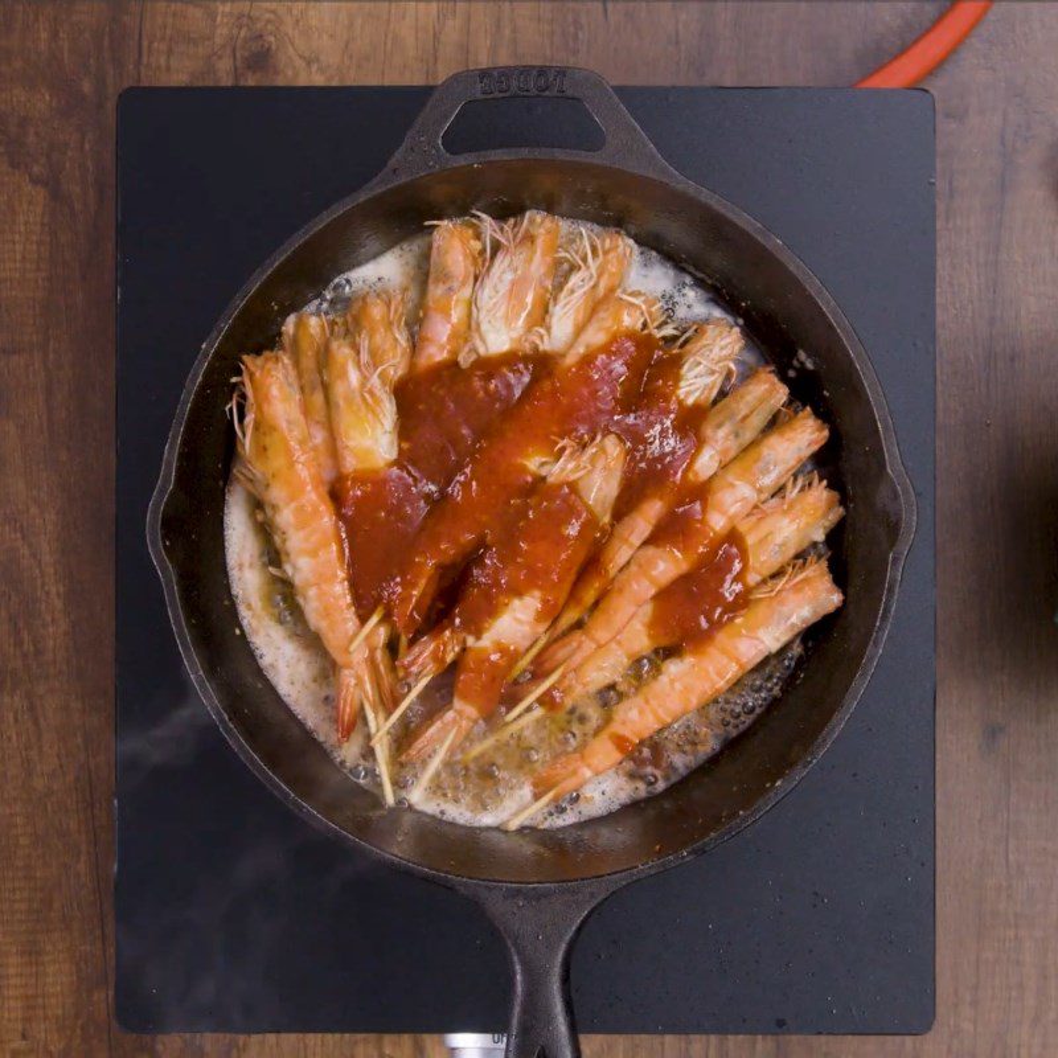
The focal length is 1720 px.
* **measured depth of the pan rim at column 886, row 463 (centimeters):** 60.4
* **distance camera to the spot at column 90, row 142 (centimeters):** 70.9
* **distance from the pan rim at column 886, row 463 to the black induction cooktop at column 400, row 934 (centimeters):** 26.6
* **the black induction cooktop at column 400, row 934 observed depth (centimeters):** 68.2
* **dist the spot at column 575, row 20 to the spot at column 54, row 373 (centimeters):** 25.9
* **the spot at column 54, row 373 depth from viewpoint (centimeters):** 70.9
